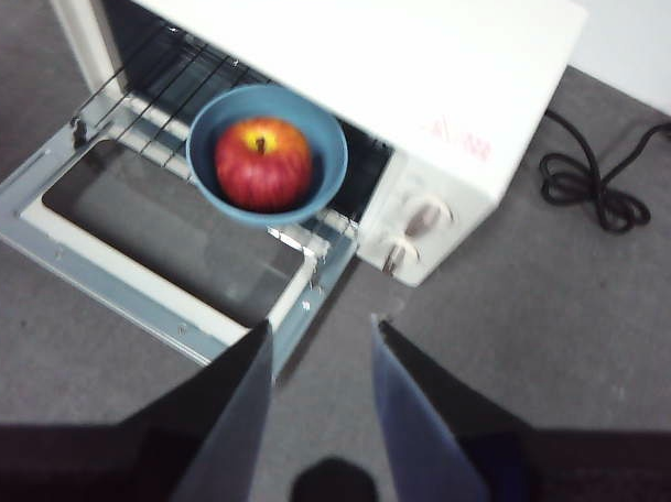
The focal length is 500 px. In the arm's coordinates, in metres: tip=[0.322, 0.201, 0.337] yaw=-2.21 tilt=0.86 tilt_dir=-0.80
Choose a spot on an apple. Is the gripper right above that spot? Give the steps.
Apple: pixel (264, 164)
Where the gripper would land: (251, 441)
Offset right in the image ~ -0.013 m (measured in the arm's xy plane; from this camera angle, the point appears right of the landing spot)
Offset up in the image ~ 0.167 m
Image right, in the arm's axes = (cos(yaw), sin(yaw)) = (cos(-2.21), sin(-2.21)) = (-0.597, -0.803)
Image up, in the arm's axes = (-sin(yaw), cos(yaw)) = (0.803, -0.597)
Move = offset right * image right + offset up * image up = -0.013 * (-0.597, -0.803) + 0.167 * (0.803, -0.597) = (0.142, -0.089) m
New position = tip + move = (0.322, 0.201) + (0.142, -0.089) = (0.464, 0.112) m
Distance to move = sqrt(0.142**2 + (-0.089)**2) = 0.168 m
Lined up (within 0.02 m)? 0.168 >= 0.02, so no
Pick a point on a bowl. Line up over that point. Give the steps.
Bowl: pixel (332, 177)
Where the gripper would land: (251, 441)
Offset right in the image ~ 0.038 m
Offset up in the image ~ 0.172 m
Image right, in the arm's axes = (cos(yaw), sin(yaw)) = (cos(-2.21), sin(-2.21)) = (-0.597, -0.803)
Image up, in the arm's axes = (-sin(yaw), cos(yaw)) = (0.803, -0.597)
Move = offset right * image right + offset up * image up = 0.038 * (-0.597, -0.803) + 0.172 * (0.803, -0.597) = (0.115, -0.133) m
New position = tip + move = (0.322, 0.201) + (0.115, -0.133) = (0.437, 0.068) m
Distance to move = sqrt(0.115**2 + (-0.133)**2) = 0.176 m
Lined up before the move (within 0.02 m)? 0.176 >= 0.02, so no
